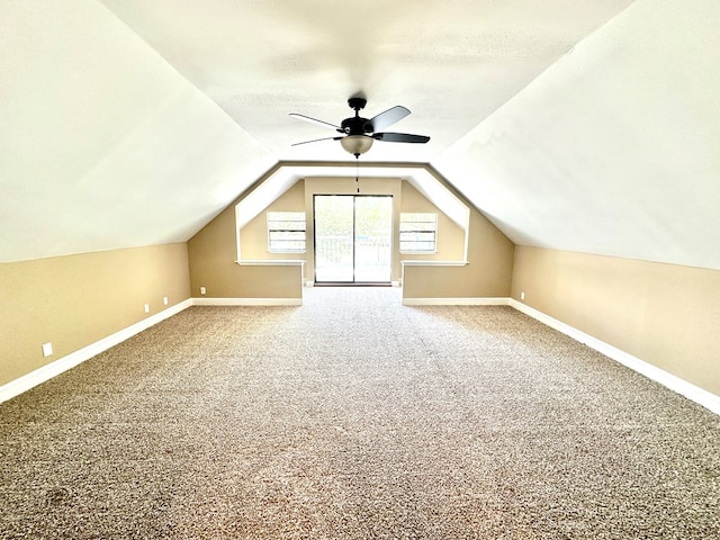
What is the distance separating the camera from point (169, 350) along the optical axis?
3.74 metres

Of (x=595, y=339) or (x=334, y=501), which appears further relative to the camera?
(x=595, y=339)

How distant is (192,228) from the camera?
5.29 metres

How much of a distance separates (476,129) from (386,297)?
11.9 feet

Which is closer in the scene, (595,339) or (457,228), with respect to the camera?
(595,339)

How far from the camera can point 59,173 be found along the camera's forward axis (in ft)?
7.65

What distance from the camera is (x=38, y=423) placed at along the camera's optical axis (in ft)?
7.67

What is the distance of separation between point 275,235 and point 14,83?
21.0 feet

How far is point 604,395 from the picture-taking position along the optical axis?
282cm

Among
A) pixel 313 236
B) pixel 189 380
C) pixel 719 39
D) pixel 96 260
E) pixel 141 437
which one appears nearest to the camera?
pixel 719 39

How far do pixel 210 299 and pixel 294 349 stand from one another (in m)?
2.73

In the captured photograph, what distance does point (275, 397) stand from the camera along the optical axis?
2.73 metres

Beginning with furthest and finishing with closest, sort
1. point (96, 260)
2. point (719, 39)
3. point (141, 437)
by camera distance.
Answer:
point (96, 260) → point (141, 437) → point (719, 39)

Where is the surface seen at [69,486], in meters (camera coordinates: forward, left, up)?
(1.78, 1.60, -1.19)

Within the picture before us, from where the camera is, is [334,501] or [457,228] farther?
[457,228]

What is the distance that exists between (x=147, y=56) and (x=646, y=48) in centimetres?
291

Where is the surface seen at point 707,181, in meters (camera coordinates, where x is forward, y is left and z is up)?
(2.04, -2.20, 0.56)

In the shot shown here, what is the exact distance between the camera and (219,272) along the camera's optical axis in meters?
5.70

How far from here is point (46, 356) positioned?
9.91 ft

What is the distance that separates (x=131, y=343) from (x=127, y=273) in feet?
2.96

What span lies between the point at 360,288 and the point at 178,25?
19.2 feet

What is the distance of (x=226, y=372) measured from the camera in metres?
3.18

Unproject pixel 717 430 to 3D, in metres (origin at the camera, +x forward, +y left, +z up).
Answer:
(2.33, -2.59, -1.16)
